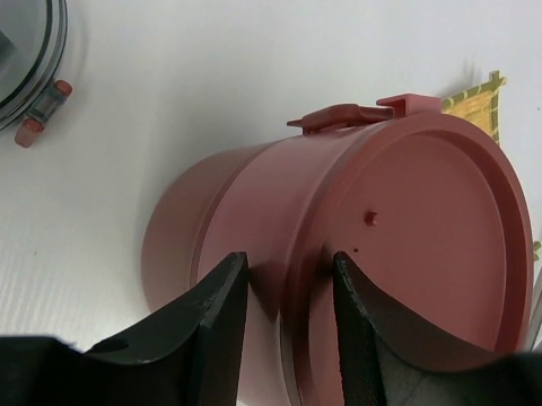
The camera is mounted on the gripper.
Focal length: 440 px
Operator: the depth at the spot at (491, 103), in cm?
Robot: 45.2
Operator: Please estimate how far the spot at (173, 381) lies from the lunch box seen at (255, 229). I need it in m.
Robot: 0.087
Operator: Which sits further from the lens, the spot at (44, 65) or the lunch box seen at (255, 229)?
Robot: spot at (44, 65)
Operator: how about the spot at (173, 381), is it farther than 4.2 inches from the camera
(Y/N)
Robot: N
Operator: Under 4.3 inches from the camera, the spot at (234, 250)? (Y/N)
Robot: N
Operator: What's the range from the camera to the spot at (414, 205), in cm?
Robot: 16.9
